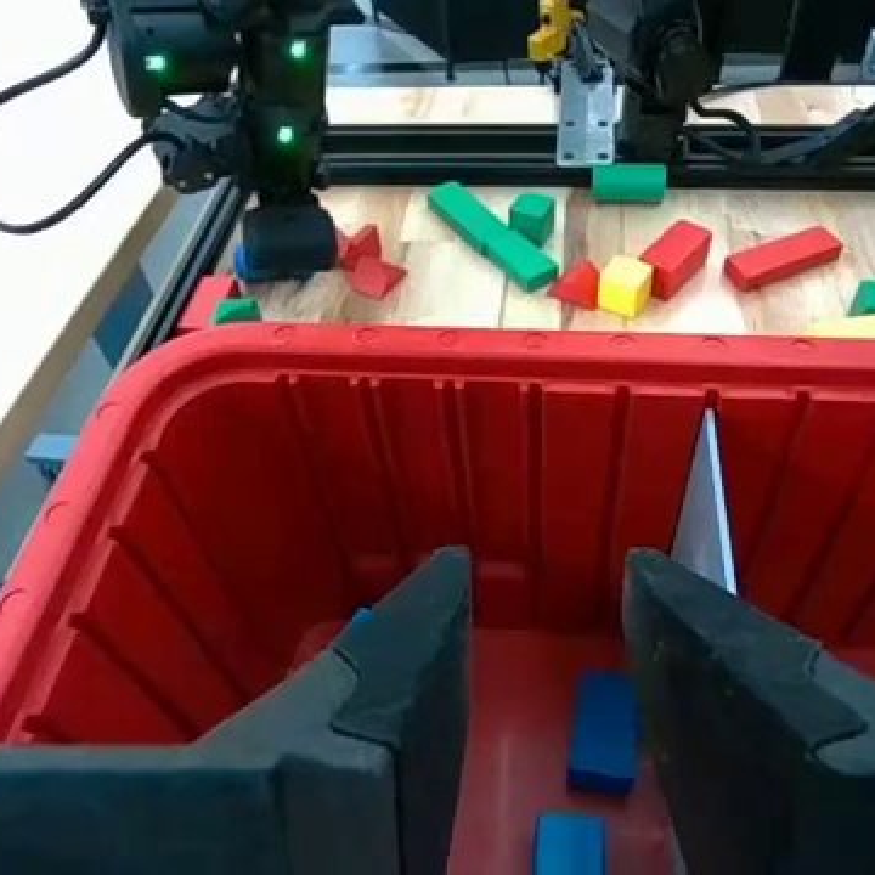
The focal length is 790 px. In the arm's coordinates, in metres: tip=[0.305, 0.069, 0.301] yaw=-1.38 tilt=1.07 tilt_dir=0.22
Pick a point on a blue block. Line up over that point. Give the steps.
Blue block: pixel (606, 727)
Going straight down, the gripper lands: below the picture
Error right in the picture ≈ 0.034 m
Error up in the picture ≈ 0.086 m
Picture right, in the arm's axes = (cos(yaw), sin(yaw)) = (cos(-1.38), sin(-1.38)) = (0.190, -0.982)
Picture up, in the arm's axes = (-sin(yaw), cos(yaw)) = (0.982, 0.190)
Move = error right * picture right + error up * picture up = 0.034 * (0.190, -0.982) + 0.086 * (0.982, 0.190) = (0.091, -0.017) m
Goal = tip + move = (0.305, 0.069) + (0.091, -0.017) = (0.396, 0.052) m
Distance to move = sqrt(0.091^2 + (-0.017)^2) = 0.093 m
Already lined up (within 0.02 m)? 0.093 >= 0.02, so no
